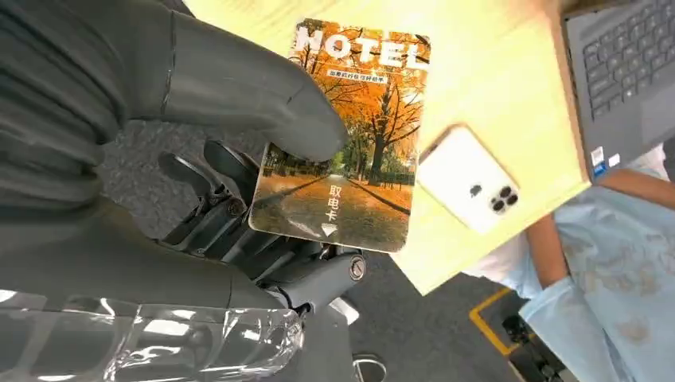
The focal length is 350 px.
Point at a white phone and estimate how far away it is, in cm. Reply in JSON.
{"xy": [462, 177], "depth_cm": 42.6}
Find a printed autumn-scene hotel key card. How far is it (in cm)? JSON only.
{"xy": [308, 203], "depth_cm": 12.1}
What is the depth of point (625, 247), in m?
0.673
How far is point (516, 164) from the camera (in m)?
0.449
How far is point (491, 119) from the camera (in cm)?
40.9
